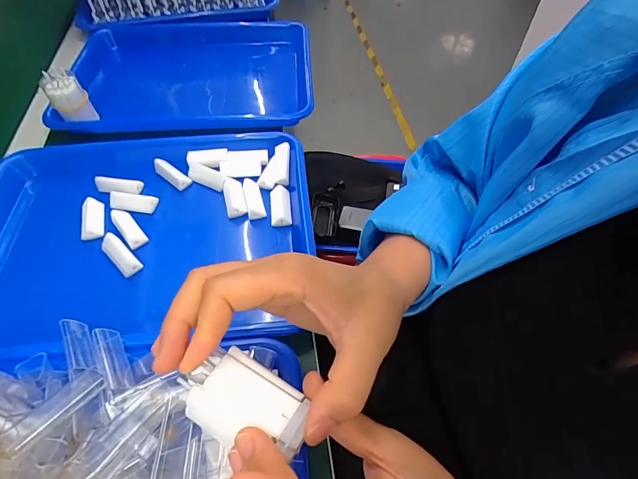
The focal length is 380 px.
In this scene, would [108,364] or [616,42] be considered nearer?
[616,42]

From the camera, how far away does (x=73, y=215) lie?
1.292 feet

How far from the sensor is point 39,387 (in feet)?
0.883

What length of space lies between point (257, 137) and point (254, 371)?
321 millimetres

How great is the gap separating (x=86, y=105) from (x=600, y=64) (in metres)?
0.514

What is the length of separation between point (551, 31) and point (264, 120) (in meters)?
1.222

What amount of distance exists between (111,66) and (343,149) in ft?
6.383

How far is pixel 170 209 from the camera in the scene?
412 mm

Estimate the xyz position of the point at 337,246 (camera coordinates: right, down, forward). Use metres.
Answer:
(0.033, 0.014, 0.691)

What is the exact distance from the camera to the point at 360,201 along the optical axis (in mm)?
763

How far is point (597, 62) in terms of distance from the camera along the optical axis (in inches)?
6.82

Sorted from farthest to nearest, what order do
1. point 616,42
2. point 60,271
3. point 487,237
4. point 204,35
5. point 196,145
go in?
point 204,35 → point 196,145 → point 60,271 → point 487,237 → point 616,42

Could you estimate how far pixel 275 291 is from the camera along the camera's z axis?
0.189 meters

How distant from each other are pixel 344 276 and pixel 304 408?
71 millimetres

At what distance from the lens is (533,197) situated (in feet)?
0.683

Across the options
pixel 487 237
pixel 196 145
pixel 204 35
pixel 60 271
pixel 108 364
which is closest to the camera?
pixel 487 237

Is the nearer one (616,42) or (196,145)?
(616,42)

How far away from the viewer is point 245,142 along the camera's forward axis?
44.5cm

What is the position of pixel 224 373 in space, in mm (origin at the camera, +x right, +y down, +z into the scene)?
(-47, 66, 185)

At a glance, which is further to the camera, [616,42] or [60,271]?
[60,271]

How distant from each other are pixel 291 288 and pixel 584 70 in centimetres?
17.5

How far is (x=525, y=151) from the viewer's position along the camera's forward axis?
21.0 cm

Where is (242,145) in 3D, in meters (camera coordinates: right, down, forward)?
(-0.090, -0.111, 0.446)
